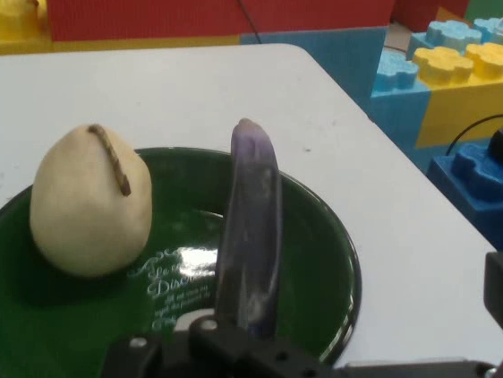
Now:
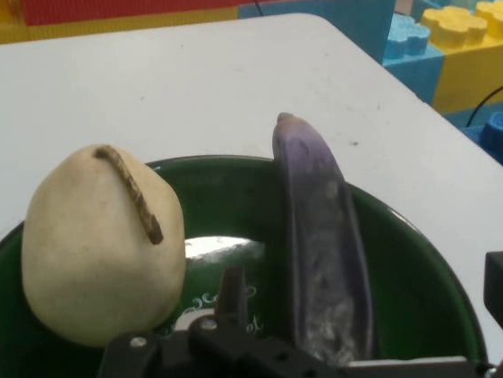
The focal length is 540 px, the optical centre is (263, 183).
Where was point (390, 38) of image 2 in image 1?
[380, 72]
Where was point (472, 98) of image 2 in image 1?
[457, 132]
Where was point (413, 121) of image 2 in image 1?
[361, 137]
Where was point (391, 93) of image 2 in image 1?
[347, 114]
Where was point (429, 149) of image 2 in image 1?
[368, 159]
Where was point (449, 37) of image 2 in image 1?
[437, 74]
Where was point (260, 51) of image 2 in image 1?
[244, 73]
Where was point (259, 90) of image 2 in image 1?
[237, 104]
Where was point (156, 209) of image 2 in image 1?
[128, 171]
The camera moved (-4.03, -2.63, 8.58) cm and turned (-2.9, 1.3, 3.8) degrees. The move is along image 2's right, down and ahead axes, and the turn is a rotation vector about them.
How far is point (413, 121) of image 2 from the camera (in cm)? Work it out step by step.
Same point in image 1: (361, 137)
Lens distortion: small
With the camera's turn undone = (361, 137) rotated by (2.9, -1.3, -3.8) degrees = (345, 104)
Shift in x = 345 - 413 = -68 px
Pixels from centre = 345 - 263 = 82 px
Depth = (focal length × move right - pixels from centre × move ahead) / shift = (540 × (-4.03) - 82 × 8.58) / (-68) = (-2176.2 - 703.56) / (-68) = -2879.76 / (-68) = 42.3 cm
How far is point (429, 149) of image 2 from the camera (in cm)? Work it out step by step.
Same point in image 1: (368, 159)
Lens distortion: small
With the camera's turn undone = (368, 159) rotated by (2.9, -1.3, -3.8) degrees = (353, 125)
Shift in x = 353 - 429 = -76 px
Pixels from centre = 353 - 263 = 90 px
Depth = (focal length × move right - pixels from centre × move ahead) / shift = (540 × (-4.03) - 90 × 8.58) / (-76) = (-2176.2 - 772.2) / (-76) = -2948.4 / (-76) = 38.8 cm
